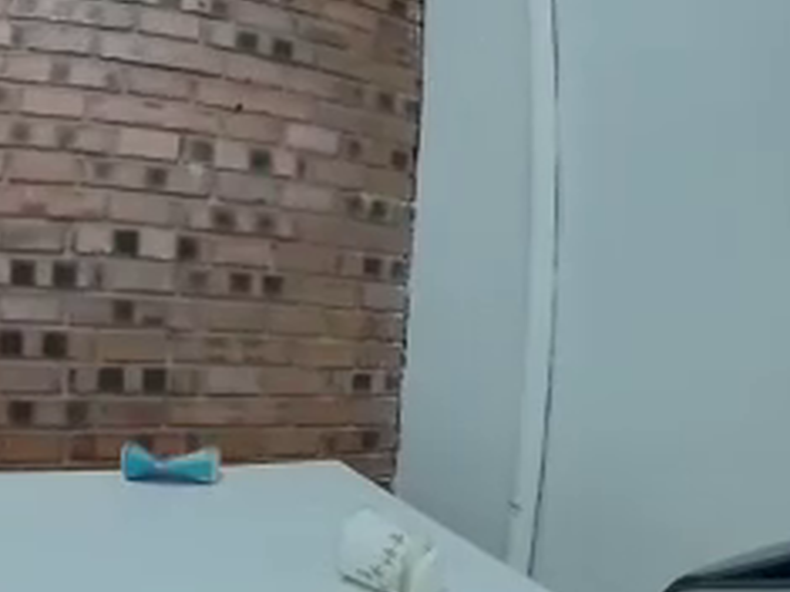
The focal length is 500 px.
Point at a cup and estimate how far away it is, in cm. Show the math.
Pixel: (395, 563)
Endpoints: (341, 535), (432, 581)
Apparent size = √((432 − 341)² + (581 − 535)²) = 102 px
True size ≈ 9.4 cm
Depth = focal length × true size ÷ apparent size = 500 × 9.4 ÷ 102 = 46.1 cm
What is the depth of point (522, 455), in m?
0.703
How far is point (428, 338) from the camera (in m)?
0.989
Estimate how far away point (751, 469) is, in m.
0.444
